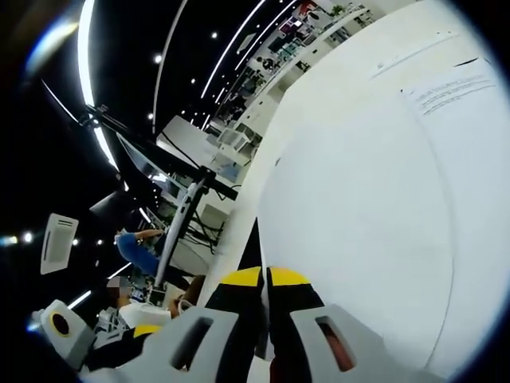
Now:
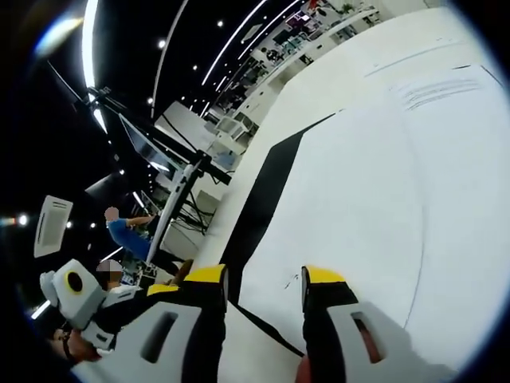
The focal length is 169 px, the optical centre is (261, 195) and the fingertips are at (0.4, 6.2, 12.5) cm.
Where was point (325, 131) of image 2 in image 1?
[331, 137]
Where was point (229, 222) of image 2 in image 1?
[239, 241]
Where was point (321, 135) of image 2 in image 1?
[327, 141]
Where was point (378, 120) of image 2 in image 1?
[390, 126]
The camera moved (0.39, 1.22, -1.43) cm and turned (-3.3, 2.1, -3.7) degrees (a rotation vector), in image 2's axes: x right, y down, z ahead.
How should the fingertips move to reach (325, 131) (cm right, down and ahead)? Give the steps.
In image 1: (331, 137)
Lens distortion: small
Corrected for the turn = (331, 137) rotated by (3.3, -2.1, 3.7) degrees = (329, 131)
Shift in x = 329 - 325 = 4 px, too small to triangulate
Estimated depth ≈ 23.5 cm
Right of the camera ≈ 9.9 cm
Down from the camera ≈ -9.9 cm
From the fingertips = (right, down, depth) - fingertips = (9.9, -9.9, 23.5) - (0.4, 6.2, 12.5) = (9.5, -16.1, 11.0) cm
Between the fingers? no
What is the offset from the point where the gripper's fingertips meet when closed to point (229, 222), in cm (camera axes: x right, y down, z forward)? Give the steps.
In image 1: (239, 241)
Lens distortion: small
Corrected for the turn = (239, 241) rotated by (3.3, -2.1, 3.7) degrees = (230, 229)
Shift in y = 229 - 222 = 7 px, too small to triangulate
Estimated depth ≈ 34.7 cm
Right of the camera ≈ -6.6 cm
Down from the camera ≈ 5.7 cm
From the fingertips = (right, down, depth) - fingertips = (-6.6, 5.7, 34.7) - (0.4, 6.2, 12.5) = (-7.0, -0.5, 22.2) cm
Between the fingers? no
